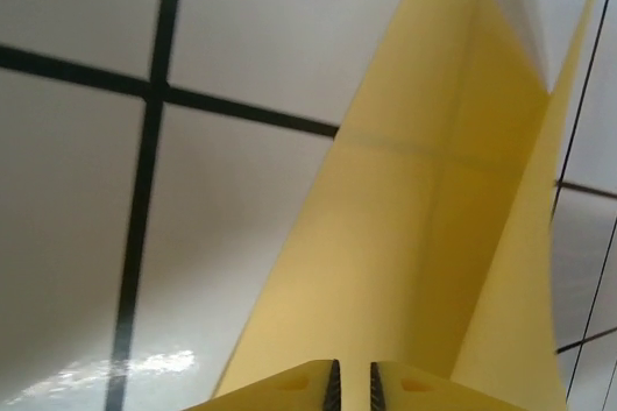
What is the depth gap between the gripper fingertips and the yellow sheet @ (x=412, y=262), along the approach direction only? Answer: 7.0cm
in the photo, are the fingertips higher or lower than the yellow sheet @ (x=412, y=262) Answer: lower
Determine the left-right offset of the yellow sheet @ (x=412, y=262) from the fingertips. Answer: 2.1cm right
